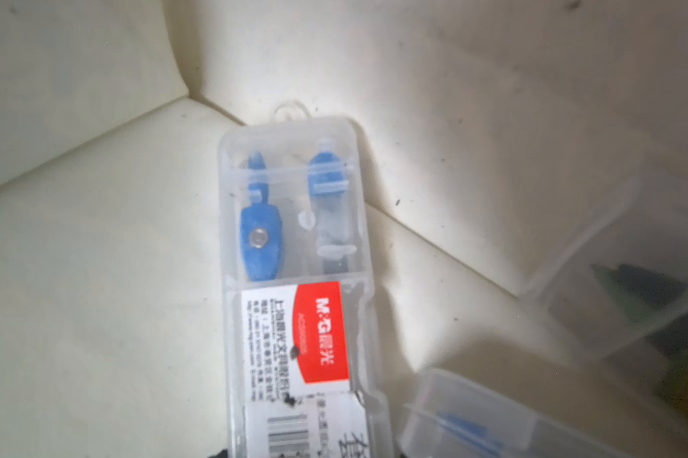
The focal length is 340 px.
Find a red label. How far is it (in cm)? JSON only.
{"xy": [317, 316], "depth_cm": 8.9}
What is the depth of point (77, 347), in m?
0.107
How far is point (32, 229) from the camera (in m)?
0.112
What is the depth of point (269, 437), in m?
0.084
